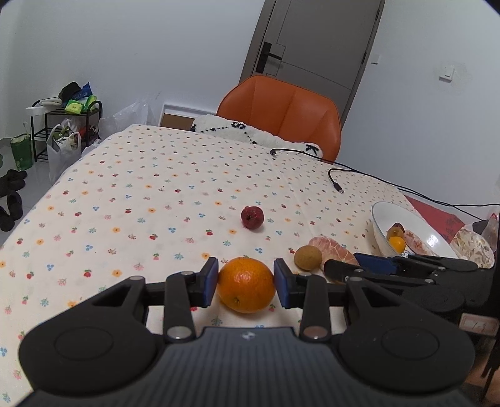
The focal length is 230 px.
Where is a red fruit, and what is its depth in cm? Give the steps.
Pixel: (252, 215)
Edge pixels: (241, 218), (264, 218)
Size in pixels = 264 - 241 = 23 px
Actual size ≈ 2.4 cm
Depth = focal length × actual size / size in pixels = 230 × 2.4 / 23 = 24.0 cm
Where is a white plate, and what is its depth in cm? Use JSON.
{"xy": [386, 213], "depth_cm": 32.9}
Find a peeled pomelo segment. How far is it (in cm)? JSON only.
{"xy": [330, 249], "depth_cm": 22.5}
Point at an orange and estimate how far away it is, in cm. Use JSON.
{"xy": [245, 286], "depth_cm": 14.2}
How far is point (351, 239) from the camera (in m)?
0.289
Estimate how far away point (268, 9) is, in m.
1.127
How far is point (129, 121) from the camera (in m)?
1.257
